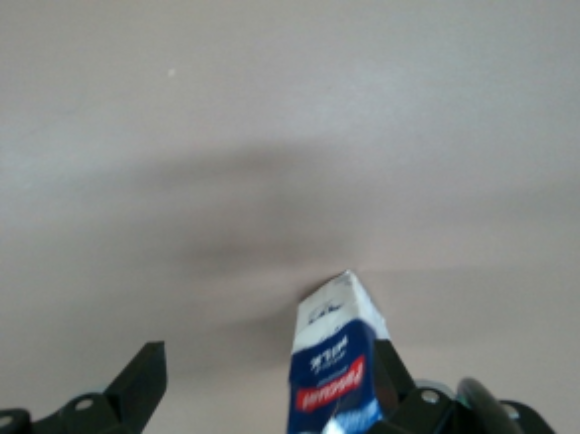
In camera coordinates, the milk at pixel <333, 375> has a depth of 9.6 inches.
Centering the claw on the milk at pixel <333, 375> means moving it 1.6 inches to the right and 2.3 inches down.
